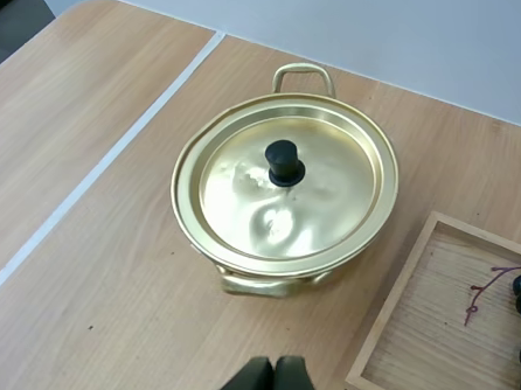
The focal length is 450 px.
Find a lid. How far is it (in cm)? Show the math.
Pixel: (285, 181)
Edge pixels: (205, 253), (368, 118)
Span in the image = sqrt((368 - 205)^2 + (253 - 118)^2) = 212 px
Physical span: about 16.6 cm
Depth = focal length * physical span / span in the image = 450 * 16.6 / 212 = 35.2 cm
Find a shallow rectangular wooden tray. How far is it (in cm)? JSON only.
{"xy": [449, 374], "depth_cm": 32.8}
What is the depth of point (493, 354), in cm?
33.4
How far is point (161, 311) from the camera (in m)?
0.372
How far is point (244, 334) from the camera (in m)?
0.360
